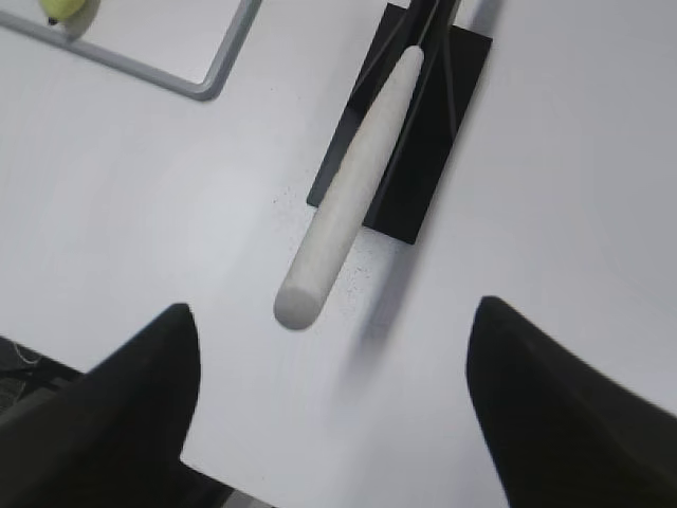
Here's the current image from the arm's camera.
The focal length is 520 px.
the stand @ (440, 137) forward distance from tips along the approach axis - 24.3 centimetres
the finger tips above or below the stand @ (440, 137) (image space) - below
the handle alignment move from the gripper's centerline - right: 0.7 centimetres and up: 0.1 centimetres
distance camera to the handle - 20.4 centimetres
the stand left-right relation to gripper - right
